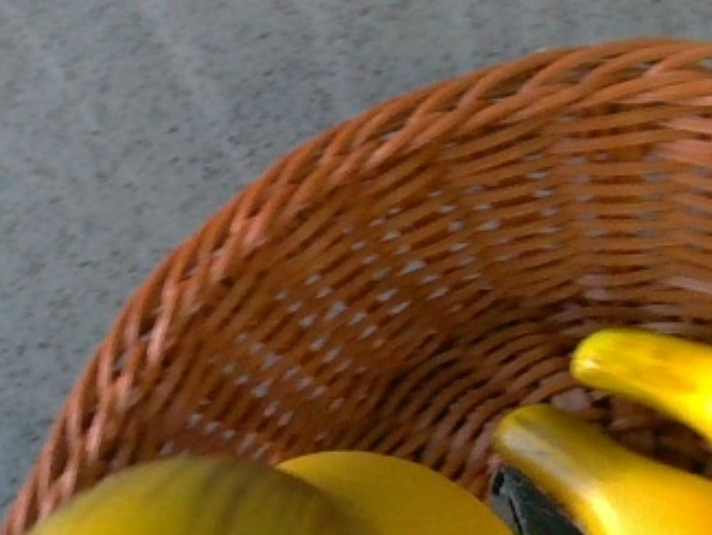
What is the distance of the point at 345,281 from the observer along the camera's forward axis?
0.212 metres

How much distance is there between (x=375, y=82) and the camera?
291 millimetres

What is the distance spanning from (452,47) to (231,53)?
0.256 feet

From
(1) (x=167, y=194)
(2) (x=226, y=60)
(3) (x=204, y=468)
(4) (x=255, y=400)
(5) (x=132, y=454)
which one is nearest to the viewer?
(3) (x=204, y=468)

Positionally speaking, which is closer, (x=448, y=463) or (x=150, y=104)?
(x=448, y=463)

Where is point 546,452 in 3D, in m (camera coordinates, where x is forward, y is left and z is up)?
(0.193, -0.041, -0.040)

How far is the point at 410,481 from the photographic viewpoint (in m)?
0.074

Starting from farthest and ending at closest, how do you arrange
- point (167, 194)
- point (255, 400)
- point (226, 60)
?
point (226, 60) > point (167, 194) > point (255, 400)

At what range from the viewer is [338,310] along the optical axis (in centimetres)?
21.5

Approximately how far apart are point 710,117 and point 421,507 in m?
0.147

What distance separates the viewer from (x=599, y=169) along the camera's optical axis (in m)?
0.201

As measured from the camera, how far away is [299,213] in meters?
0.198

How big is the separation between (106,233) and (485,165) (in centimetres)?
14.1

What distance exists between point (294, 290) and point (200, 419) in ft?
0.123

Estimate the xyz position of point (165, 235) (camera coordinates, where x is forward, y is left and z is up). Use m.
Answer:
(0.281, 0.062, 0.010)

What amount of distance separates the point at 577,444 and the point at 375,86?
0.475 feet

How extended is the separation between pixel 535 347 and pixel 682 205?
4.8cm

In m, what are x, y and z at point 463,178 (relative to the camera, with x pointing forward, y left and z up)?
(0.204, -0.024, 0.020)

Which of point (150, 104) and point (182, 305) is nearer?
point (182, 305)

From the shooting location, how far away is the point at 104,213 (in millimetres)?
291

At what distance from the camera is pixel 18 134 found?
315 millimetres

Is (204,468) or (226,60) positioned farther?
(226,60)

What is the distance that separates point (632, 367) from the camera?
0.193 metres
